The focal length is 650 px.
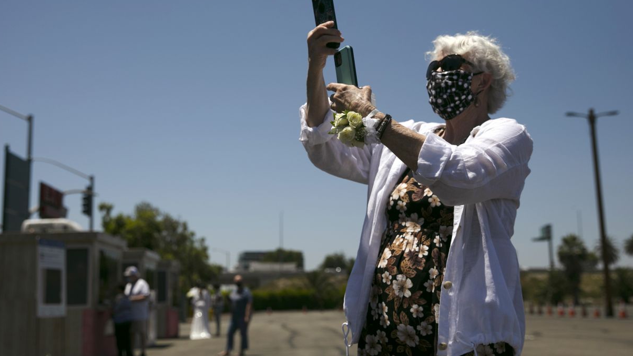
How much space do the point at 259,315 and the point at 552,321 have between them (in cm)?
2941

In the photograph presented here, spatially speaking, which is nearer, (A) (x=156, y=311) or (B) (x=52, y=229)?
(B) (x=52, y=229)

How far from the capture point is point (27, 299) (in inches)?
504

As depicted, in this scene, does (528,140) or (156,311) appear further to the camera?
(156,311)

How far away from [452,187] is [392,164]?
507 mm

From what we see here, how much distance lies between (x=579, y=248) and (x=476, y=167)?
6836cm

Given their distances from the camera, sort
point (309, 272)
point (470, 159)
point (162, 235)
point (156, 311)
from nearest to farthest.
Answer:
point (470, 159) → point (156, 311) → point (162, 235) → point (309, 272)

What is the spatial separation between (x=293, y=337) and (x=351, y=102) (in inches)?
701

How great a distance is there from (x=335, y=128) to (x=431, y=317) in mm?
736

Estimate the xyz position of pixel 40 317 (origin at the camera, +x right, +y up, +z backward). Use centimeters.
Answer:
(-543, -275, -1275)

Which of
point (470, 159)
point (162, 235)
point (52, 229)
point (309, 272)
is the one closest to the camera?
point (470, 159)

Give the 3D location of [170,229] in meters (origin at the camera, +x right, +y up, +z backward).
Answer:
(-12.06, -4.25, -53.34)

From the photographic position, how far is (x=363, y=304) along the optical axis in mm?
2400

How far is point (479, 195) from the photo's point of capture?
6.92 feet

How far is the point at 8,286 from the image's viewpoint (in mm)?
12827

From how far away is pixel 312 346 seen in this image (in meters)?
15.1

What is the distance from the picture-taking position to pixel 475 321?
82.4 inches

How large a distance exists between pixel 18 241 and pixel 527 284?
58206mm

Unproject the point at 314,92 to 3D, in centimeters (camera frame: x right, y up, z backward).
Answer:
(-1, 34, -257)

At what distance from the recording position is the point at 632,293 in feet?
159

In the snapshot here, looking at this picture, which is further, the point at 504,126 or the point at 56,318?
the point at 56,318

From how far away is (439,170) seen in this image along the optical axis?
2045mm

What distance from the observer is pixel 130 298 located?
13864mm
